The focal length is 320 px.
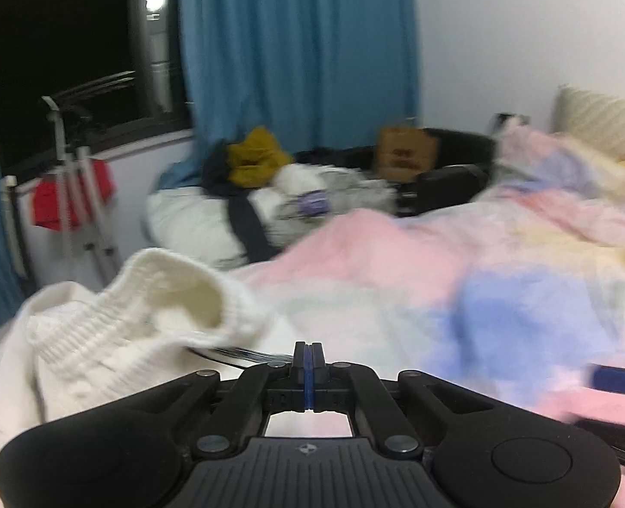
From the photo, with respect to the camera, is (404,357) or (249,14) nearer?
(404,357)

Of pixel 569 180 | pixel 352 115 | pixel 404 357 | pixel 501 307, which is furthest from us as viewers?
pixel 352 115

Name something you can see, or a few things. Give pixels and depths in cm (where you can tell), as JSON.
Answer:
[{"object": "pastel bedcover", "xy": [391, 275], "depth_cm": 50.2}, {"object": "white knitted sweater", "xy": [132, 318]}]

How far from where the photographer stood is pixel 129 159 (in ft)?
4.141

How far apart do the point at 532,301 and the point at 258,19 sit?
158.1 cm

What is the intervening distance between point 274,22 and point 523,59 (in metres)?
1.302

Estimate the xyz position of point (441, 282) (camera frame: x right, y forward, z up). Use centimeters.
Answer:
(20.4, 48.4, -4.3)

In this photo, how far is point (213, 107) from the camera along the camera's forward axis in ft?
4.189

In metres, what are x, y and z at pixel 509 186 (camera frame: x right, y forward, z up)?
(0.695, 0.975, 0.249)

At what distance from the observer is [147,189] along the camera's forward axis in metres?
1.344

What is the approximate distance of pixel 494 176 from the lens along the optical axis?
1.191 meters

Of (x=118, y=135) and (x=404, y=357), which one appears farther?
(x=118, y=135)

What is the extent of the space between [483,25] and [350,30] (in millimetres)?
779

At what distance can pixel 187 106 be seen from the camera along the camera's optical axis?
1.440m

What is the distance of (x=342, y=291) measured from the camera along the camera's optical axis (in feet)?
1.620

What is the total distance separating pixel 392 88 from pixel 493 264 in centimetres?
163.5

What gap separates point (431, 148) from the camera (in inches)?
63.76

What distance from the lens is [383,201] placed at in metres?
1.261
